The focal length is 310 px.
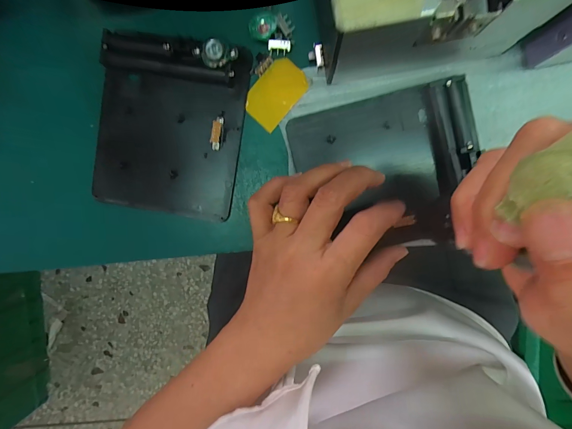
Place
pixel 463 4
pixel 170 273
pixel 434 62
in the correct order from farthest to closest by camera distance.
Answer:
pixel 170 273, pixel 434 62, pixel 463 4

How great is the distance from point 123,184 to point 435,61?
24.7 centimetres

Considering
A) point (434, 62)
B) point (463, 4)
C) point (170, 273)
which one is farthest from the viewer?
point (170, 273)

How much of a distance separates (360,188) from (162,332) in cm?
104.4

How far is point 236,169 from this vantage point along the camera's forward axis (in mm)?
239

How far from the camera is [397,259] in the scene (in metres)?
0.228

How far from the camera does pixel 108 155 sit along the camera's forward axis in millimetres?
235

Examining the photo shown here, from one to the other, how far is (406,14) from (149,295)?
1064 mm

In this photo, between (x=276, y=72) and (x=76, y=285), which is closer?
(x=276, y=72)

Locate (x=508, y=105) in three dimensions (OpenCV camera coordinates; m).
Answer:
(0.162, -0.080, 0.225)

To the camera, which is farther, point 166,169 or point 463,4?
point 166,169

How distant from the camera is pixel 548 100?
22.4 centimetres

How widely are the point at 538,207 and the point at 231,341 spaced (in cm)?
19.2

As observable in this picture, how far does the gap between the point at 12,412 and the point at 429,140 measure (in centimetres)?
135.0

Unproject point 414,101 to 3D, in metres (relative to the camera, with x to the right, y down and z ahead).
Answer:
(0.095, -0.083, 0.228)

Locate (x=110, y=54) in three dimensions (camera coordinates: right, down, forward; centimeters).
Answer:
(-12.8, -11.6, 22.4)

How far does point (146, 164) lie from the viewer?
23.6 centimetres

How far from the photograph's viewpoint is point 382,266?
0.225 m

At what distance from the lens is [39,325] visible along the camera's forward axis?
3.420 ft

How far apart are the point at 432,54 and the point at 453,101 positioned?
0.120 ft

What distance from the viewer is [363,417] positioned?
183 mm

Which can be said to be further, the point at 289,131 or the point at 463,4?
the point at 289,131

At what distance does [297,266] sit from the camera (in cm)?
18.6
